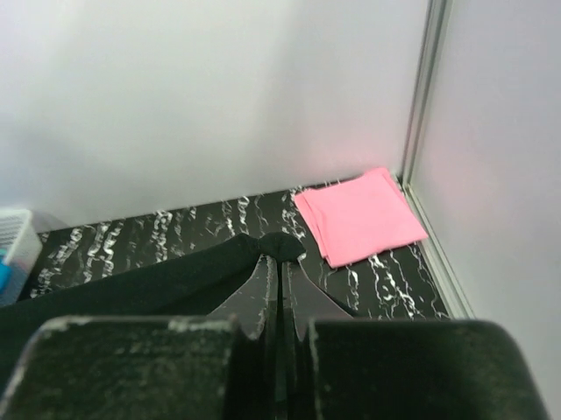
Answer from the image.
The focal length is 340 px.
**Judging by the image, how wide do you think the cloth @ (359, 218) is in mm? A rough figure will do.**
Roughly 229 mm.

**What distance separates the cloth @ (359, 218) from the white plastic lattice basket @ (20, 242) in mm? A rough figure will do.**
Roughly 778 mm.

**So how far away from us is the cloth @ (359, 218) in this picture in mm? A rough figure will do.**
Roughly 786 mm.

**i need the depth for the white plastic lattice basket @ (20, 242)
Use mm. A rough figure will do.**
Roughly 776 mm.

